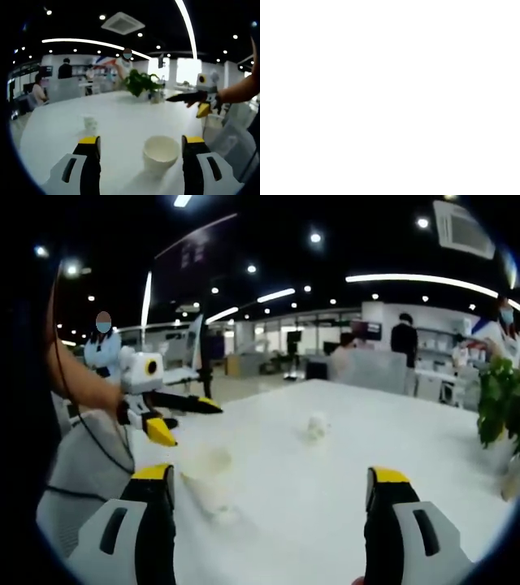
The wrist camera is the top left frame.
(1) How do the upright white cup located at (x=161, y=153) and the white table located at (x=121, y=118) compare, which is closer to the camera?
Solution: It looks like the upright white cup is nearer.
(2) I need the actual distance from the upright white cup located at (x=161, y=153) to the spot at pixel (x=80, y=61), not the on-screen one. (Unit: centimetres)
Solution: Roughly 556 centimetres.
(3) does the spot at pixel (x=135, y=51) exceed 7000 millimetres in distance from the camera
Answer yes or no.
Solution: no
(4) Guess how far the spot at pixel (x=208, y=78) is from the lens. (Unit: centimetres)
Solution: About 20 centimetres from the camera.
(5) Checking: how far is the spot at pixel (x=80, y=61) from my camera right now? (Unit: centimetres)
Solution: That's 383 centimetres.
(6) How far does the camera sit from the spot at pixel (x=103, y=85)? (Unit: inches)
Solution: Looks like 110 inches.
